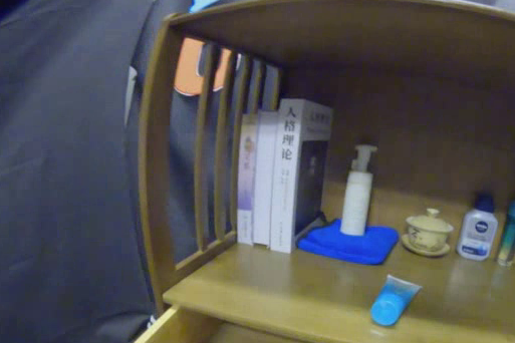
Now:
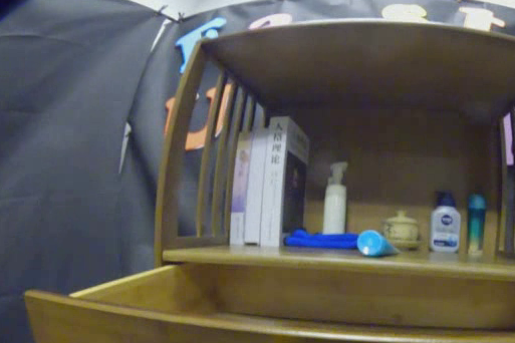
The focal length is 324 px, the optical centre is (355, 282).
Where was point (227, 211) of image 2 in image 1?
[232, 207]
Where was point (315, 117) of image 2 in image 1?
[341, 83]
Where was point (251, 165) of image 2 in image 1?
[258, 157]
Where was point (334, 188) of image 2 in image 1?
[358, 175]
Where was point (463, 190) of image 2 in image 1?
[507, 188]
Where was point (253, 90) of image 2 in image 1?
[262, 56]
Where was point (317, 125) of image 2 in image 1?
[343, 94]
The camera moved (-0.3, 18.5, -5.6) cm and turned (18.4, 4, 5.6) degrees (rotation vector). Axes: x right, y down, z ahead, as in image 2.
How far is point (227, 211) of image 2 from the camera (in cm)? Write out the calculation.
Same point in image 1: (232, 207)
Lens distortion: too large to triangulate
Depth ≈ 51.9 cm
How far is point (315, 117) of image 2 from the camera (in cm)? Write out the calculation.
Same point in image 1: (341, 83)
Lens distortion: too large to triangulate
Depth ≈ 62.5 cm
